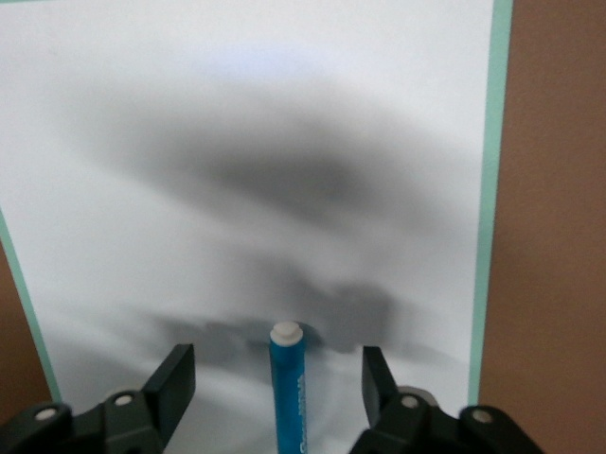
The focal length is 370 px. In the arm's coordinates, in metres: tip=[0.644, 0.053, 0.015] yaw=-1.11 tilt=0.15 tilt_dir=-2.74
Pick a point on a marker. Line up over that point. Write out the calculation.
Marker: at (289, 393)
Going straight down, the gripper lands at: (281, 358)
Error right in the picture ≈ 0.003 m
Error up in the picture ≈ -0.021 m
Picture right, in the arm's axes = (cos(yaw), sin(yaw)) = (cos(-1.11), sin(-1.11)) = (0.445, -0.896)
Picture up, in the arm's axes = (-sin(yaw), cos(yaw)) = (0.896, 0.445)
Move = error right × picture right + error up × picture up = 0.003 × (0.445, -0.896) + (-0.021) × (0.896, 0.445) = (-0.017, -0.012) m
Goal = tip + move = (0.644, 0.053) + (-0.017, -0.012) = (0.627, 0.041) m
Distance to move = √((-0.017)² + (-0.012)²) = 0.021 m
Lined up already (within 0.02 m)? 0.021 ≥ 0.02, so no
